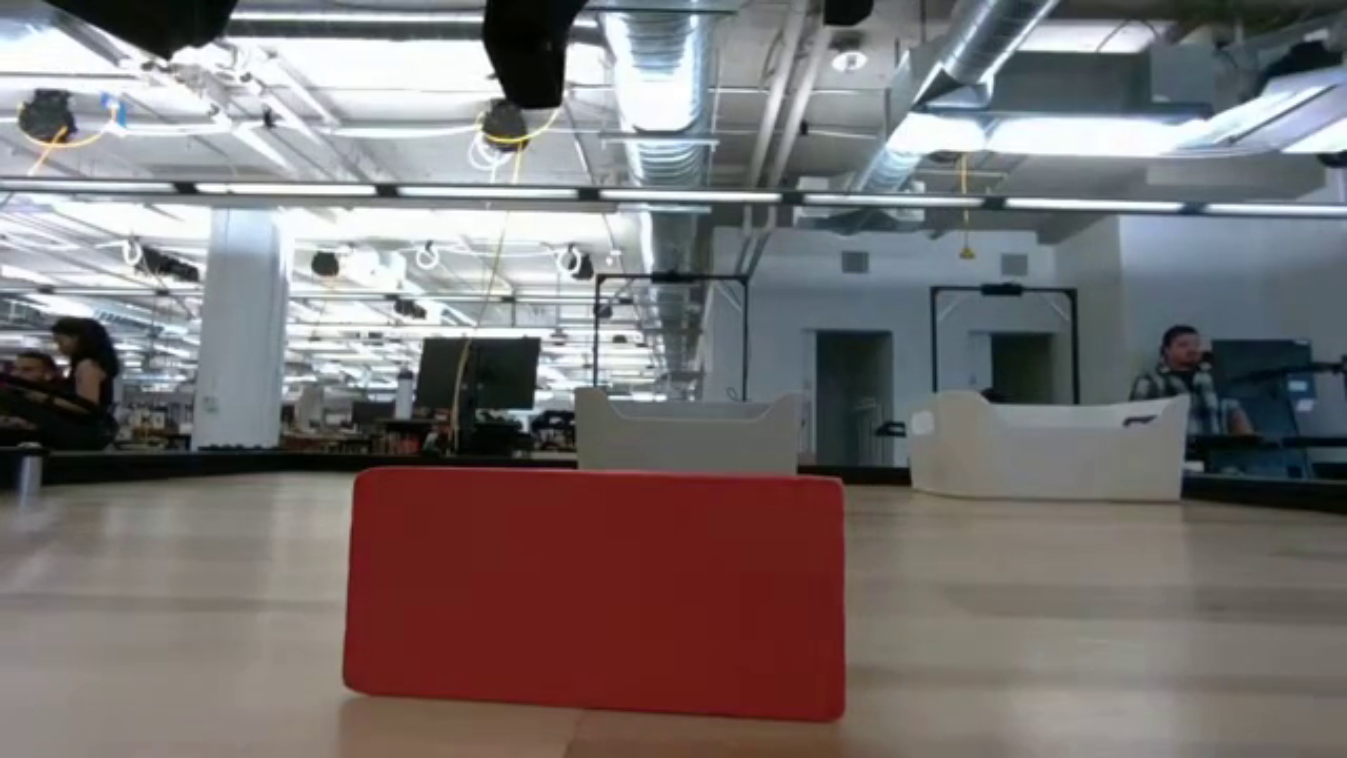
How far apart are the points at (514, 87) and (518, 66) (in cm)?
1.2
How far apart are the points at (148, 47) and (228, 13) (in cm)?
3.6
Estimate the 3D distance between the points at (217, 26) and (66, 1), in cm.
5.4
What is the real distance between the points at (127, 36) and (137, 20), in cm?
1.5
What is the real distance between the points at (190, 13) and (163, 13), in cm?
1.3
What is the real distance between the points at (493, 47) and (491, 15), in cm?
1.7
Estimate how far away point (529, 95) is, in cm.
31.1
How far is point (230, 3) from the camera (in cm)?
31.0
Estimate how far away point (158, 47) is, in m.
0.30
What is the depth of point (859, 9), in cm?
29.5
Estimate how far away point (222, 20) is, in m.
0.31
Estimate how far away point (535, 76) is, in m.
0.30
